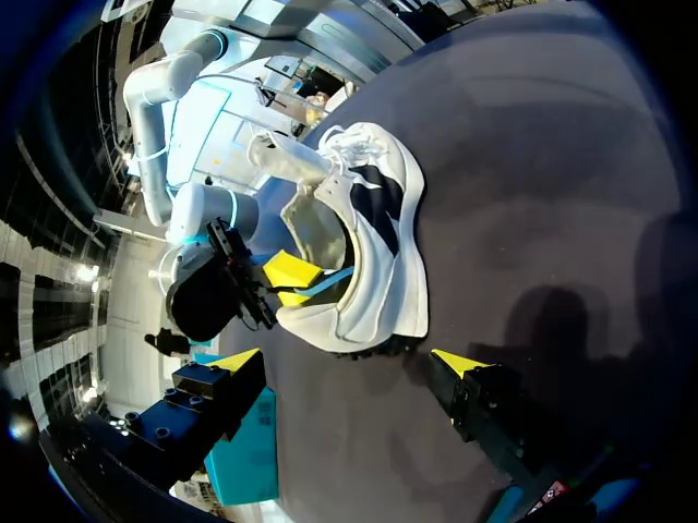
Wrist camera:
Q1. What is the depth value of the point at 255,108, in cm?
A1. 251

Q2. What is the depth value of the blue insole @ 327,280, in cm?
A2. 17

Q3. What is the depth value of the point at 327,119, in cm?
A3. 49

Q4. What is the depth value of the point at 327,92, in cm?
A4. 201

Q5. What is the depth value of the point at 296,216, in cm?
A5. 21

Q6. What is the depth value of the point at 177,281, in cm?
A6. 19

